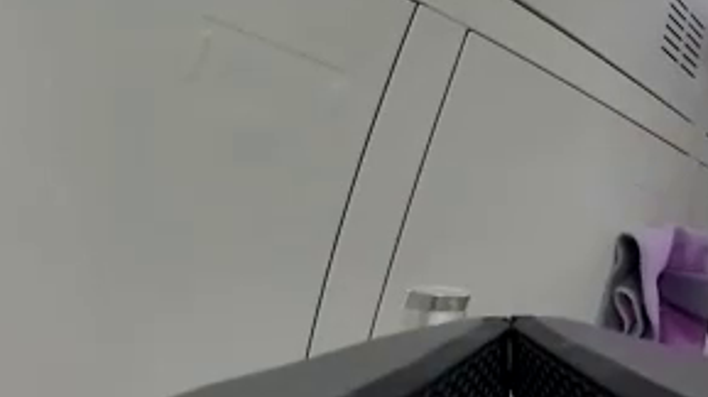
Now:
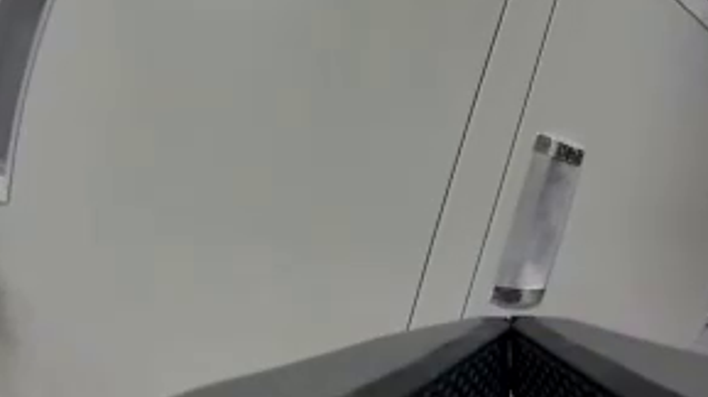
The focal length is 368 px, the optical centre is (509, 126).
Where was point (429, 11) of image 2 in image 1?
[269, 179]
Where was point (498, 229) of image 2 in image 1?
hidden
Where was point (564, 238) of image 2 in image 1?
hidden
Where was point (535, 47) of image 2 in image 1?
[402, 197]
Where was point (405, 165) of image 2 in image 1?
[261, 331]
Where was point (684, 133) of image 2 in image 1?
[601, 242]
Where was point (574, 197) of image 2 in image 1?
hidden
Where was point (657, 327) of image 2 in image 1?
out of view
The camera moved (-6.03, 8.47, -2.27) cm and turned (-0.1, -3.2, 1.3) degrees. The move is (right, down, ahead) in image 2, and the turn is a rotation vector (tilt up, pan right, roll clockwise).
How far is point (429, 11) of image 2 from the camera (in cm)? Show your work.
In image 1: (269, 179)
Lens distortion: too large to triangulate
Depth: about 17.9 cm
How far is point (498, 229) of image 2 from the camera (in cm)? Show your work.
In image 1: hidden, so can't triangulate
Depth: about 20.9 cm
